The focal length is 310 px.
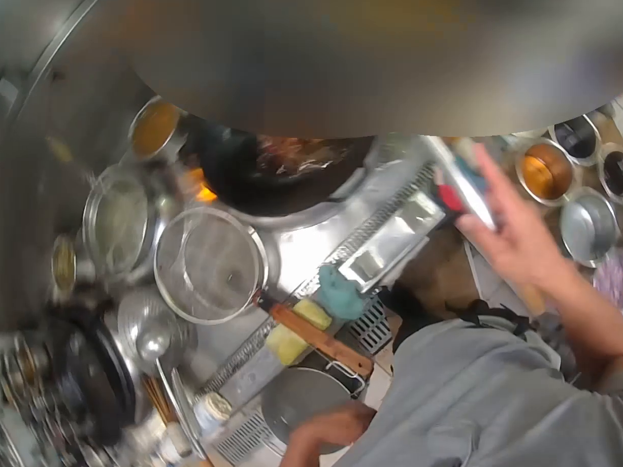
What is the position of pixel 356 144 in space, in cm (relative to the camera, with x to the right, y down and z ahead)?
(9.2, -19.1, 64.5)

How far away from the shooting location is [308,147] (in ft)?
2.375

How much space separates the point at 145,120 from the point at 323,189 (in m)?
0.628

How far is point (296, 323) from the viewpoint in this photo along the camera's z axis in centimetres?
65.4

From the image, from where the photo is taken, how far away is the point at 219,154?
0.718 metres

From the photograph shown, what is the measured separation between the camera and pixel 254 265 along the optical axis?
0.724 metres

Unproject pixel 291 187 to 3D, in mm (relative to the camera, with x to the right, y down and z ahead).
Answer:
(-41, -88, 601)

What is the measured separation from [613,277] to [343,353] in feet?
2.296

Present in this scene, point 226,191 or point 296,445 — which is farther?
point 226,191

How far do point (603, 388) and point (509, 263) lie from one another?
0.210 metres

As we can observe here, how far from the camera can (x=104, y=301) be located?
88.9 centimetres

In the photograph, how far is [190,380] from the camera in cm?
83.5

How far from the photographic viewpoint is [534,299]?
0.307 metres

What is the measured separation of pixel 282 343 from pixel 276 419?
42.1cm

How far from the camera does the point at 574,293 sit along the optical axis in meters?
0.251

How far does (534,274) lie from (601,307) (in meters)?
0.115

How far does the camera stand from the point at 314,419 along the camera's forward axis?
1.352ft

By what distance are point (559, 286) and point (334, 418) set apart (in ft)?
1.176

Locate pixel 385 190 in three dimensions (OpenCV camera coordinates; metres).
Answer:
(0.192, -0.114, 0.796)
